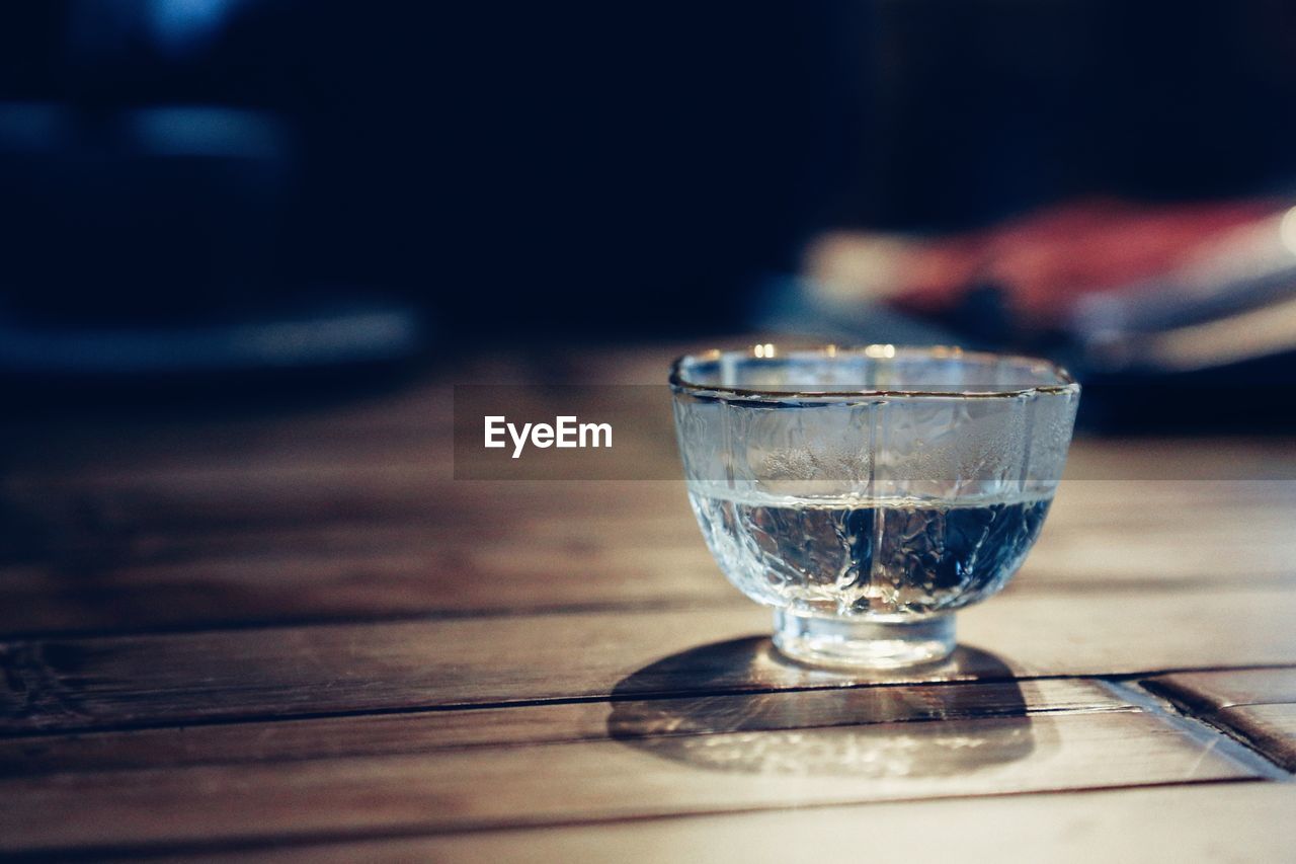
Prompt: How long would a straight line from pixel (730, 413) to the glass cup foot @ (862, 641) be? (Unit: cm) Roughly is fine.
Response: roughly 5cm

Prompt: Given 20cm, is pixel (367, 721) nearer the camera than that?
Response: nope

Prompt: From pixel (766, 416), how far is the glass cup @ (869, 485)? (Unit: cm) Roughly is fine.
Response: Somewhere around 2cm.

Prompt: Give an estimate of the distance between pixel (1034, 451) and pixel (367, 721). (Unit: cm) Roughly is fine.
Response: Around 12cm, point to point.

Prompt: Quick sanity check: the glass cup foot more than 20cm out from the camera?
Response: yep

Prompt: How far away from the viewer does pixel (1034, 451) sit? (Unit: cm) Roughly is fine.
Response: 32cm or so.

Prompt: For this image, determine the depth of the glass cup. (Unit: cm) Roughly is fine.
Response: 32cm.

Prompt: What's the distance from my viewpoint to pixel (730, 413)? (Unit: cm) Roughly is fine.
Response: Close to 32cm.

